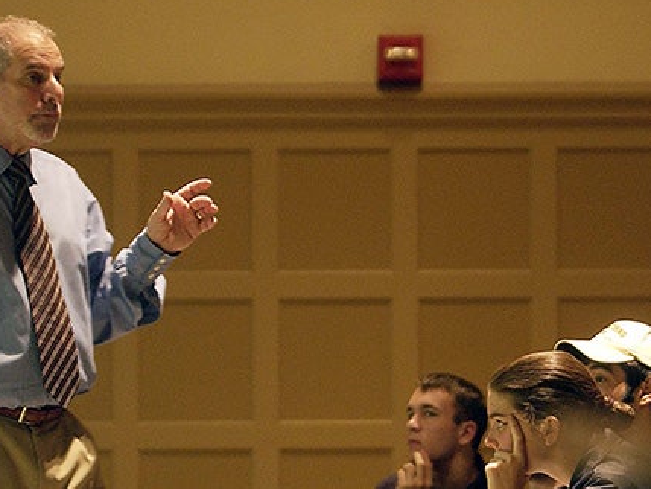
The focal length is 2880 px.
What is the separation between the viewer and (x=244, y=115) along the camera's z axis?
990 cm

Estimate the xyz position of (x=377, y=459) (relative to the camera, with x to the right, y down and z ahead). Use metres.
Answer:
(0.18, 0.74, 9.93)

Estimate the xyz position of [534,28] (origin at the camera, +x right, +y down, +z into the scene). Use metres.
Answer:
(0.72, -0.74, 9.94)

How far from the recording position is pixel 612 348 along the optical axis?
580cm

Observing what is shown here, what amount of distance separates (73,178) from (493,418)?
4.12 ft

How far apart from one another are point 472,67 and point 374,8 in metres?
0.39

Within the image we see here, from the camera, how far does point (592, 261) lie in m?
10.0

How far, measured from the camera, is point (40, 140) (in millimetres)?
5584

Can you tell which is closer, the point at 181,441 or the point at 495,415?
the point at 495,415

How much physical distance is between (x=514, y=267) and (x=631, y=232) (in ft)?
1.40

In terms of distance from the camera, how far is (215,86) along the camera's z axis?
9.95 m

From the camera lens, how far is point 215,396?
32.7 ft

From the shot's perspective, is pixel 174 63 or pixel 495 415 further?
pixel 174 63

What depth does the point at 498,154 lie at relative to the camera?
1002 cm

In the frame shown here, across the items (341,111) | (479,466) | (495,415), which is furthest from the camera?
(341,111)

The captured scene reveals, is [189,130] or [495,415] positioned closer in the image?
[495,415]

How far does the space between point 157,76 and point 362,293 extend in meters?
1.03

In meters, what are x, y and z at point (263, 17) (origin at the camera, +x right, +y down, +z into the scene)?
(-0.21, -0.78, 9.94)

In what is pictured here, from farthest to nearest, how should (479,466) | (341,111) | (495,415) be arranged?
(341,111), (479,466), (495,415)

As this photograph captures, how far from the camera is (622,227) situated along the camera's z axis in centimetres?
1003

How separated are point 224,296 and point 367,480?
0.80 meters

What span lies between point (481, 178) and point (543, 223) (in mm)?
265

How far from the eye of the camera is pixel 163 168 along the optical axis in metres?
9.95
